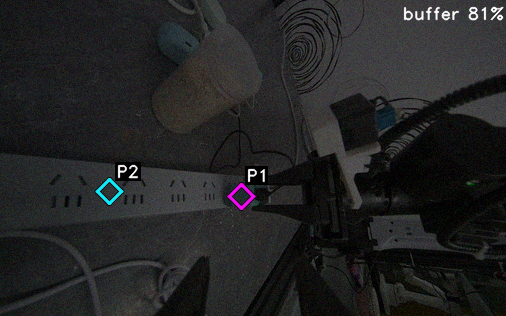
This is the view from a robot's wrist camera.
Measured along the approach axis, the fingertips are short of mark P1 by 4.9 inches.
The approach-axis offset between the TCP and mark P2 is 2.6 inches.
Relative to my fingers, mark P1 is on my left.
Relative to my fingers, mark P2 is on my left.
